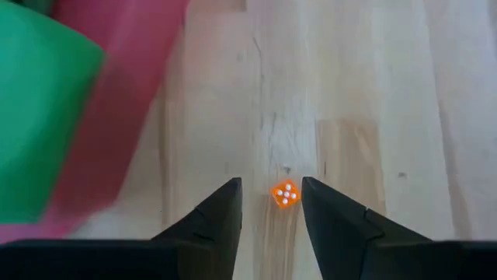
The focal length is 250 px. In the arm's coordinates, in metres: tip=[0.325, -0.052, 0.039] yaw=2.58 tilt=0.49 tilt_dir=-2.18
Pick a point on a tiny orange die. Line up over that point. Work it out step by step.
Tiny orange die: pixel (285, 193)
Spot straight below the gripper: (264, 183)
Offset right in the picture ≈ 0.013 m
Offset up in the picture ≈ -0.006 m
Picture right, in the arm's axes = (cos(yaw), sin(yaw)) = (cos(2.58), sin(2.58)) = (-0.846, 0.533)
Picture up, in the arm's axes = (-sin(yaw), cos(yaw)) = (-0.533, -0.846)
Move = offset right × picture right + offset up × picture up = 0.013 × (-0.846, 0.533) + (-0.006) × (-0.533, -0.846) = (-0.008, 0.012) m
New position = tip + move = (0.325, -0.052) + (-0.008, 0.012) = (0.317, -0.040) m
Distance to move = √((-0.008)² + 0.012²) = 0.014 m
Lined up already (within 0.02 m)? 0.014 < 0.02, so yes
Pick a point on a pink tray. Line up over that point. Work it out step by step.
Pink tray: pixel (132, 26)
Spot straight below the gripper: (264, 183)
Offset right in the picture ≈ -0.090 m
Offset up in the picture ≈ 0.106 m
Picture right, in the arm's axes = (cos(yaw), sin(yaw)) = (cos(2.58), sin(2.58)) = (-0.846, 0.533)
Picture up, in the arm's axes = (-sin(yaw), cos(yaw)) = (-0.533, -0.846)
Move = offset right × picture right + offset up × picture up = -0.090 × (-0.846, 0.533) + 0.106 × (-0.533, -0.846) = (0.020, -0.138) m
New position = tip + move = (0.325, -0.052) + (0.020, -0.138) = (0.345, -0.190) m
Distance to move = √(0.020² + (-0.138)²) = 0.139 m
Lined up already (within 0.02 m)? 0.139 ≥ 0.02, so no
